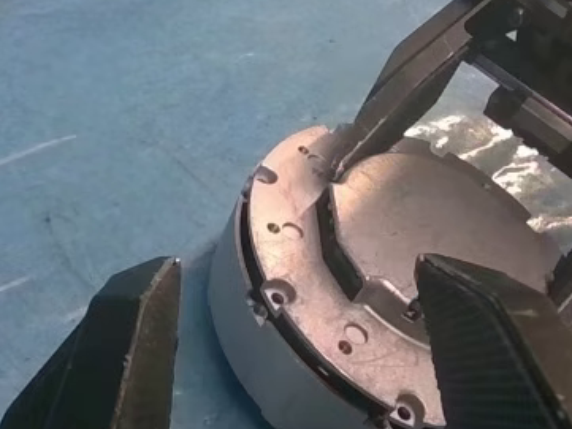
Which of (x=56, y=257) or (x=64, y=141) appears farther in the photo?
(x=64, y=141)

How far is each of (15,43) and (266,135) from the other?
0.095 m

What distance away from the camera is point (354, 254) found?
0.474 feet

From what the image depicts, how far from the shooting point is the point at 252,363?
0.141 m

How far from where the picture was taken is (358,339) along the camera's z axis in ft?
0.443

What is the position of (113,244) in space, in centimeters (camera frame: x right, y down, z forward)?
(-4.8, 0.9, 17.2)

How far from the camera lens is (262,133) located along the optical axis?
0.751ft

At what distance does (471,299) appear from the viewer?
0.282 ft

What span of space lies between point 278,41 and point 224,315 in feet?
0.528

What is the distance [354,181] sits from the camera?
0.160 m

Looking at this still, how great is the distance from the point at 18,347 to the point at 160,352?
7.5cm

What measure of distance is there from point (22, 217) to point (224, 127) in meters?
0.083

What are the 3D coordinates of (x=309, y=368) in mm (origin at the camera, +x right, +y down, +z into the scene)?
(5, 32, 130)

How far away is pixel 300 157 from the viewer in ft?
0.539

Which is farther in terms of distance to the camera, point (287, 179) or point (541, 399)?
point (287, 179)

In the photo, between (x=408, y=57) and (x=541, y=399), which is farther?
(x=408, y=57)

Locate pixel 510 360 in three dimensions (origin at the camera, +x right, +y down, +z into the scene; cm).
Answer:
(2.5, 1.7, 7.3)

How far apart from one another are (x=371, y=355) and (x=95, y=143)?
112mm

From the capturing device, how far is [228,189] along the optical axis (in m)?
0.204

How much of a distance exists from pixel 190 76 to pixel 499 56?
0.110 m

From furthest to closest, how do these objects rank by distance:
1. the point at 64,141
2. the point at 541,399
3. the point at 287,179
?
the point at 64,141 > the point at 287,179 > the point at 541,399

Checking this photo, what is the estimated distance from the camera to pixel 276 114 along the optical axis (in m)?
0.240

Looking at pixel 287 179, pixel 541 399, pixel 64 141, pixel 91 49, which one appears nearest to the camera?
pixel 541 399
